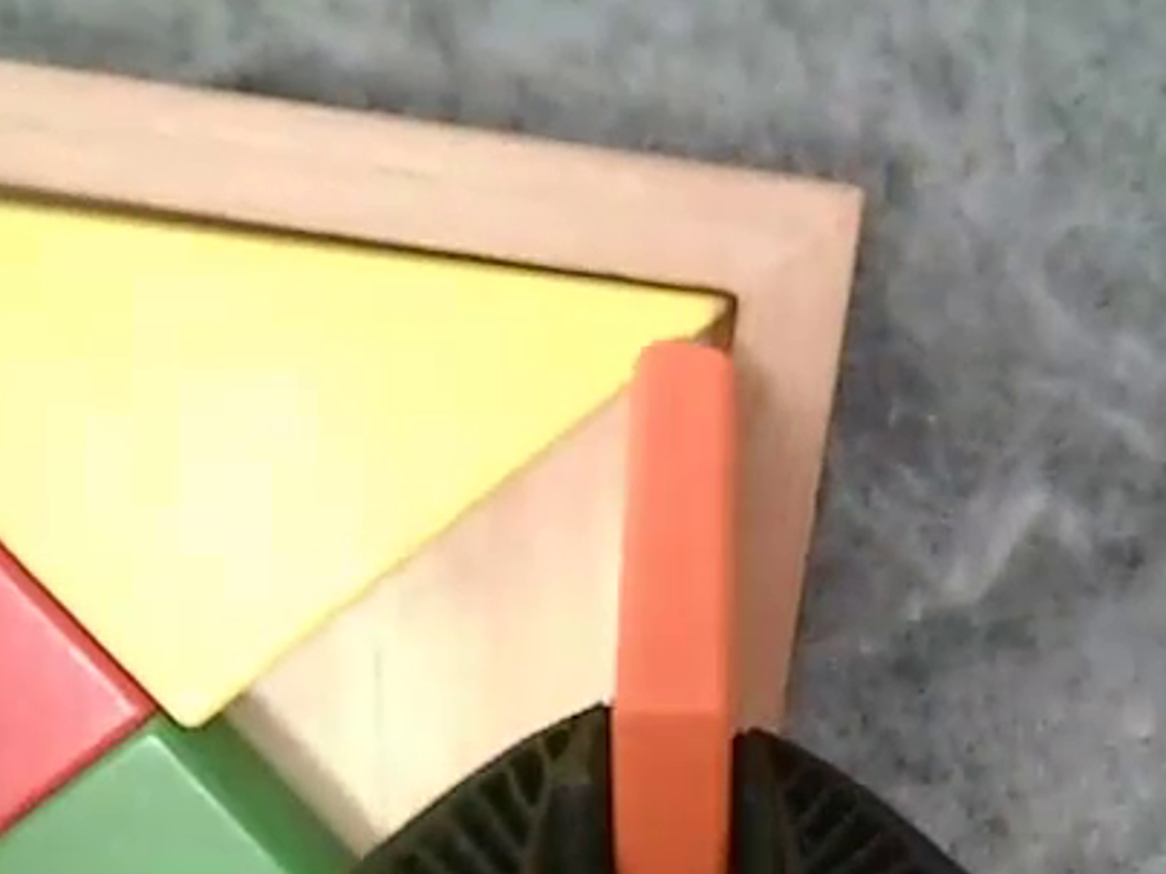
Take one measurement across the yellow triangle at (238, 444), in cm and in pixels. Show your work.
Real size ~ 5.1 cm
Opposite edges: (199, 721), (267, 239)
Apparent size = sqrt((267 - 199)**2 + (721 - 239)**2) = 487 px
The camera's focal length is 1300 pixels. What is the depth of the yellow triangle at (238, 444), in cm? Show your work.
Depth = focal length * real size / apparent size = 1300 * 5.1 / 487 = 13.6 cm
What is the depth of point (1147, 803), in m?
0.146
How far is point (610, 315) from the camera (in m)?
0.123
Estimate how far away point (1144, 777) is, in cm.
14.5
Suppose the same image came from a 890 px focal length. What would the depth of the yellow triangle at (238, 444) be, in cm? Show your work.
Depth = focal length * real size / apparent size = 890 * 5.1 / 487 = 9.3 cm
